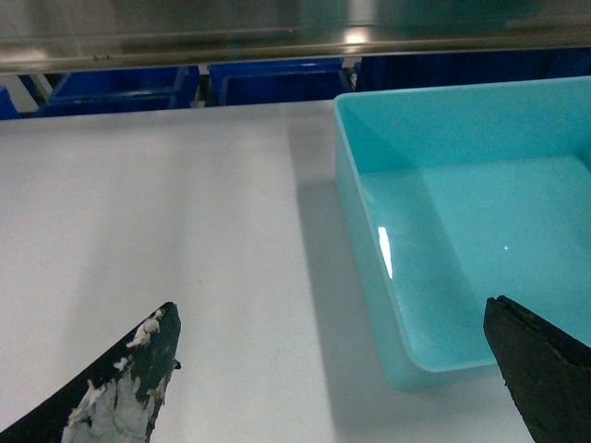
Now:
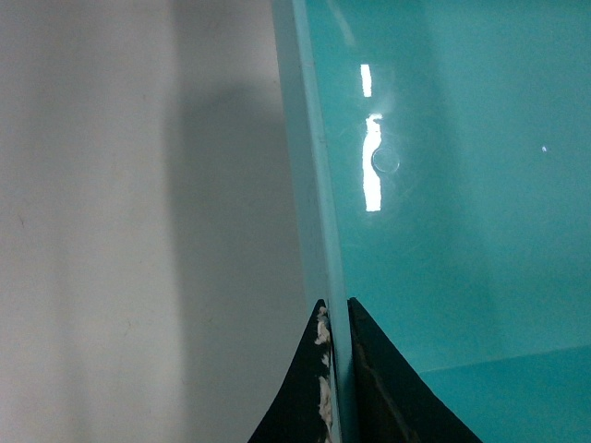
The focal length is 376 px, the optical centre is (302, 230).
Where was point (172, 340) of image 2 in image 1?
[320, 357]
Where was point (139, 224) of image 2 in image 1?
[289, 278]
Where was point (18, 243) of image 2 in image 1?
[210, 292]
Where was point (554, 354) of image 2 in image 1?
out of view
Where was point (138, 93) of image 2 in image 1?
[279, 196]
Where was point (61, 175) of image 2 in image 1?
[234, 249]
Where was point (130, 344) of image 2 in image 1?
[290, 360]
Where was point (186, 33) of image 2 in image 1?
[306, 159]
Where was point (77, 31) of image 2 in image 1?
[238, 165]
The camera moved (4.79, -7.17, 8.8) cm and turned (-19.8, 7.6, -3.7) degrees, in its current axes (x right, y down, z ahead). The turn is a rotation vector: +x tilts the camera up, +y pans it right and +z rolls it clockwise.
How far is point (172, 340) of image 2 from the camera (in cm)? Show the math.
Same point in image 1: (320, 357)
Lens distortion: small
Without the rotation = (320, 357) rotated by (19.8, -7.6, 3.7) degrees = (266, 222)
Shift in y = 222 − 340 = -118 px
Pixels from centre = 222 − 230 = -8 px
Depth = (focal length × move down − pixels from centre × move ahead) / shift = (376 × (-7.17) − (-8) × 8.8) / (-118) = (-2695.92 − (-70.4)) / (-118) = -2625.52 / (-118) = 22.3 cm
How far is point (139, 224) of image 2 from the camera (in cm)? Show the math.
Same point in image 1: (289, 278)
Lens distortion: small
Without the rotation = (289, 278) rotated by (19.8, -7.6, 3.7) degrees = (239, 143)
Shift in x = 239 − 139 = 100 px
Pixels from centre = 239 − 302 = -63 px
Depth = (focal length × move right − pixels from centre × move ahead) / shift = (376 × 4.79 − (-63) × 8.8) / 100 = (1801.04 − (-554.4)) / 100 = 2355.44 / 100 = 23.6 cm
